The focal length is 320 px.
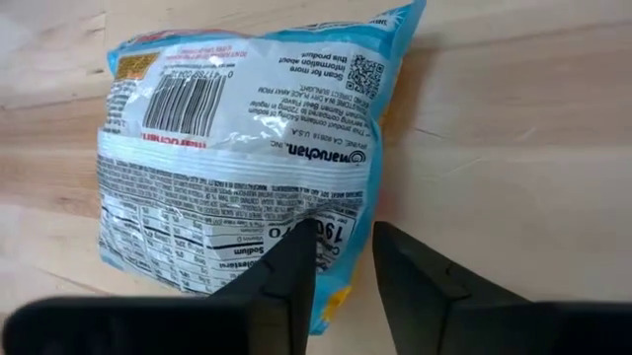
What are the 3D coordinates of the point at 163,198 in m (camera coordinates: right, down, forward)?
(-0.049, 0.006, 0.102)

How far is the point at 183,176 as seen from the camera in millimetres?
96

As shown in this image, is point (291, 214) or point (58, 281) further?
point (58, 281)

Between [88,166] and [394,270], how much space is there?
214mm

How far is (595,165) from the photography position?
9.3cm

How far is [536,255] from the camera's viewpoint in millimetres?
99

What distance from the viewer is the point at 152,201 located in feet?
0.344

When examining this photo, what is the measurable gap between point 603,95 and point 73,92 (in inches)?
11.11

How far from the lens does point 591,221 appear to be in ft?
0.306

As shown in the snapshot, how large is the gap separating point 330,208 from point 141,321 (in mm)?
61

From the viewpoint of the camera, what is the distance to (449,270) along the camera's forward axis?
69 mm

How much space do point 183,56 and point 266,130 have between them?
4.1cm

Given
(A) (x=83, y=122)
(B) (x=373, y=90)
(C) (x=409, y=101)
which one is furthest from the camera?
(A) (x=83, y=122)

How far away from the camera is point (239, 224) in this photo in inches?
3.70

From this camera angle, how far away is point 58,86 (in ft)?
0.746

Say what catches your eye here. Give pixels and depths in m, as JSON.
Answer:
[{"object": "ramen packet", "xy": [237, 148], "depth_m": 0.089}]

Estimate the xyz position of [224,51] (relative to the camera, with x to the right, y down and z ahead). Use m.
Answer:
(-0.027, -0.038, 0.094)

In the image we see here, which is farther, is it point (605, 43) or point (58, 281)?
point (58, 281)
